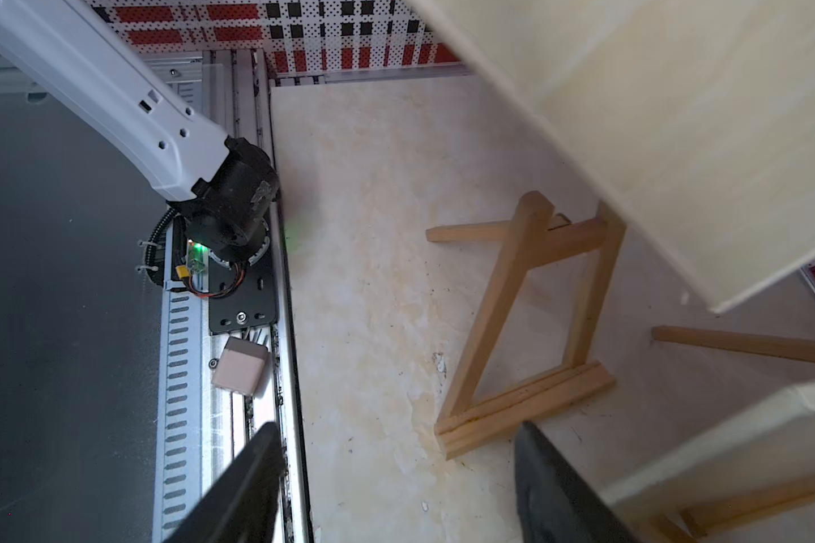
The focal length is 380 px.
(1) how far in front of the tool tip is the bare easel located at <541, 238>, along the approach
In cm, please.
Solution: 16.0
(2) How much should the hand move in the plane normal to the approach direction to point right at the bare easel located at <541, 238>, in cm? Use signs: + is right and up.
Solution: (9.6, -2.8)
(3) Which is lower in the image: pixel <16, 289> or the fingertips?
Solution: the fingertips
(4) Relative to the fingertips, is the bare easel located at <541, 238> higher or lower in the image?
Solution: higher
